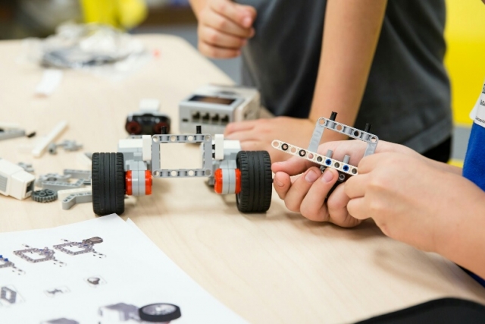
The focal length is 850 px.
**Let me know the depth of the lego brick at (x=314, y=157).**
77.4 centimeters.

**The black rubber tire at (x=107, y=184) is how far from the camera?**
78.4 centimeters.

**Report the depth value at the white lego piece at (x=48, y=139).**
96.8 centimeters.

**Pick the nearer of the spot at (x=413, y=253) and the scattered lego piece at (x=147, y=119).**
The spot at (x=413, y=253).

